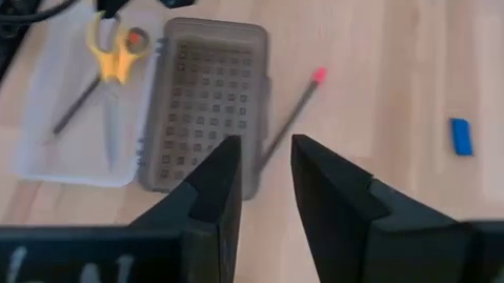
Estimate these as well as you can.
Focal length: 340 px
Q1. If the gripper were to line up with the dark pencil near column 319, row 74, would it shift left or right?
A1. right

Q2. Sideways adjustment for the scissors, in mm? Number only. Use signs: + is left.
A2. 147

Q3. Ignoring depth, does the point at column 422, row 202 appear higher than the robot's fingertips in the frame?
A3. no

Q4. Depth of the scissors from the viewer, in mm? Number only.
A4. 444

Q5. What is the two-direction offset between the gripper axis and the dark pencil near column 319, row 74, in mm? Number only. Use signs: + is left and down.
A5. (-103, 81)

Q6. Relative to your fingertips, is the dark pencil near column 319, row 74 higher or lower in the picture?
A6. higher

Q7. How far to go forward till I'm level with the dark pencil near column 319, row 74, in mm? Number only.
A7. 342

